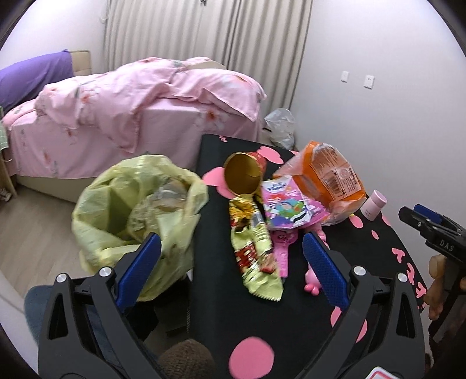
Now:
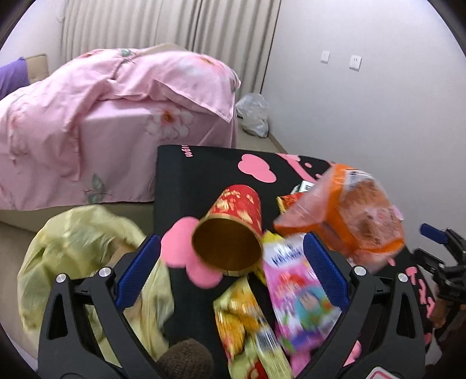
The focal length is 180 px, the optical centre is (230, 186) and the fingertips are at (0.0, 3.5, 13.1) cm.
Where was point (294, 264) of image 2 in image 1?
[280, 190]
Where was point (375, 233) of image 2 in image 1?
[341, 185]
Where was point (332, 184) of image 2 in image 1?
[306, 149]
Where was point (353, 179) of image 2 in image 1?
[319, 146]
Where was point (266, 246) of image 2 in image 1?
[265, 182]
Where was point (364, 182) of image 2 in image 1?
[328, 149]
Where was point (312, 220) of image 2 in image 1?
[295, 172]
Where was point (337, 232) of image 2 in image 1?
[312, 183]
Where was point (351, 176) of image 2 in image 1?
[319, 145]
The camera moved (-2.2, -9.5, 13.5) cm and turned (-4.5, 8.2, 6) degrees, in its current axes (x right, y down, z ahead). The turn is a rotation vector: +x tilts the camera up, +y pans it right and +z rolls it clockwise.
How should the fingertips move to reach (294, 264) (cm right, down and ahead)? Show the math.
In image 1: (280, 190)
Lens distortion: too large to triangulate
Depth by eye: about 14.8 cm
Right of the camera: about 5.9 cm
Down from the camera: about 7.3 cm
Offset = (right, down, depth) - fingertips = (5.9, 7.3, 14.8) - (0.0, 3.5, 13.1) = (5.9, 3.8, 1.7) cm
Between the fingers? no
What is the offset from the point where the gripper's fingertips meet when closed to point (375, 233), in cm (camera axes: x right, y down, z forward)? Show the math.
In image 1: (341, 185)
Lens distortion: too large to triangulate
Depth by eye: about 15.4 cm
Right of the camera: about 17.0 cm
Down from the camera: about 5.5 cm
Offset = (right, down, depth) - fingertips = (17.0, 5.5, 15.4) - (0.0, 3.5, 13.1) = (17.0, 2.0, 2.3) cm
Between the fingers? no
